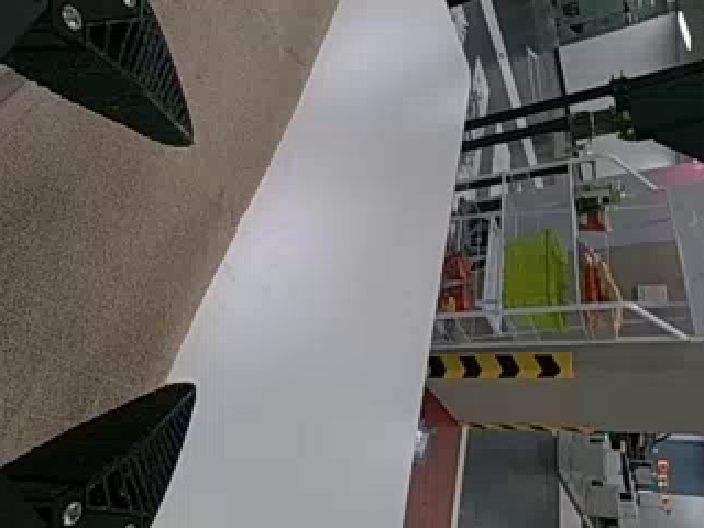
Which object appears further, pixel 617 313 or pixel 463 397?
pixel 463 397

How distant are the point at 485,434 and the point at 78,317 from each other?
3582 millimetres

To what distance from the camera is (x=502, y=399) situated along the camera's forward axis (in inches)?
100.99

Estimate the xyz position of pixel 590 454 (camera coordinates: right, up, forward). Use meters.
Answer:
(3.251, -2.592, 6.264)

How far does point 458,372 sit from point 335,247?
2.086m

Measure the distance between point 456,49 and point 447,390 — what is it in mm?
2011

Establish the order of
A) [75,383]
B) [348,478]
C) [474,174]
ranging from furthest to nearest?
1. [474,174]
2. [348,478]
3. [75,383]

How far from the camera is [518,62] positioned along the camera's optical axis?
6.407 metres

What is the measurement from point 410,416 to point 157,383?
39.5 cm

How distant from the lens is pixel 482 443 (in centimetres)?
339.1

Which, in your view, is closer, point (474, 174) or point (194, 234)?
point (194, 234)

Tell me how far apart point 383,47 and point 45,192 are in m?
0.561

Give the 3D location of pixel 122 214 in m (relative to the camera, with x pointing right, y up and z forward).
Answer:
(-0.141, 0.031, 0.303)

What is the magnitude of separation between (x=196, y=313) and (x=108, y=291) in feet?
0.250

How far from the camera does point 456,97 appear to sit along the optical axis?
98.6 centimetres

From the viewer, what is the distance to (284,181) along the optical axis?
0.464m

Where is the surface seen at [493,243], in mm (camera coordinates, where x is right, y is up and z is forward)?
(714, 104, 2352)

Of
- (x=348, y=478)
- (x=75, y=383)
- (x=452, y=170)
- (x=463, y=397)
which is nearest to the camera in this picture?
(x=75, y=383)

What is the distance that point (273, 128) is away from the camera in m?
0.427

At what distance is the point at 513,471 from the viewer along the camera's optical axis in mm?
3996

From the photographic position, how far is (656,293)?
2119 millimetres

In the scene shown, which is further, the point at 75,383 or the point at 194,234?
the point at 194,234

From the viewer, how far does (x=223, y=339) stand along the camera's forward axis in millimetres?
375
